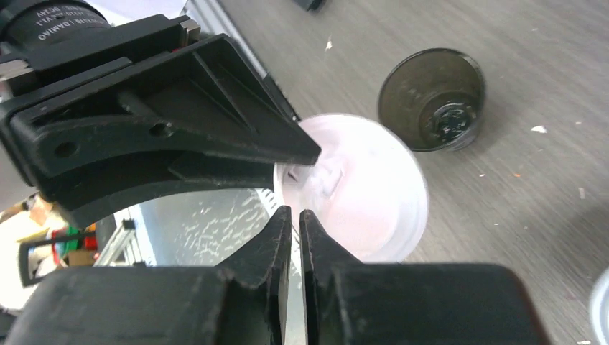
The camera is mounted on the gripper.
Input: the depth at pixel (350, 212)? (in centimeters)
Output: The depth is 18.4 centimeters.
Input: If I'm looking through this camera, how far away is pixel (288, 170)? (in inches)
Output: Approximately 6.8 inches.
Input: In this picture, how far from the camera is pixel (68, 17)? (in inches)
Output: Roughly 5.5 inches.
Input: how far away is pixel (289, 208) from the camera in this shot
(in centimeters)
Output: It's roughly 14.2 centimeters from the lens.
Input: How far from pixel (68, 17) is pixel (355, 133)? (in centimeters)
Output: roughly 15.2 centimeters
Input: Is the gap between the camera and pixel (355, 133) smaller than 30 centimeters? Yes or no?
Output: yes
